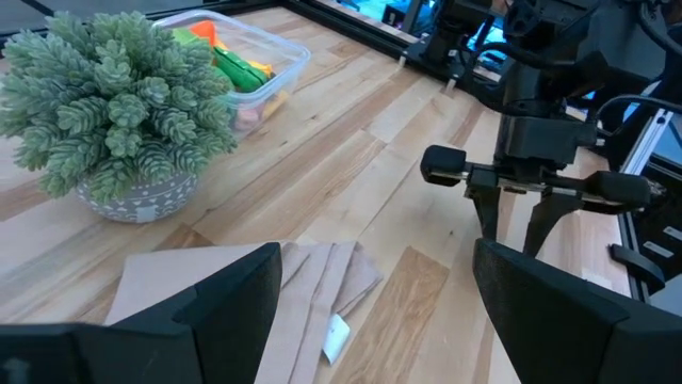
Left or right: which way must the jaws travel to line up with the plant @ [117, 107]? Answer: left
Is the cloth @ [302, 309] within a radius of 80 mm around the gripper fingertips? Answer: Nope
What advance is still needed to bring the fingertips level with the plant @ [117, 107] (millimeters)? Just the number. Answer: 110
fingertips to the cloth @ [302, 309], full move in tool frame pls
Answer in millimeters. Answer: 41 left, 104 down, 105 forward
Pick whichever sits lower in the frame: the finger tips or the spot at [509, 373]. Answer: The spot at [509, 373]
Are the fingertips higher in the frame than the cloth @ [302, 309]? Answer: Yep
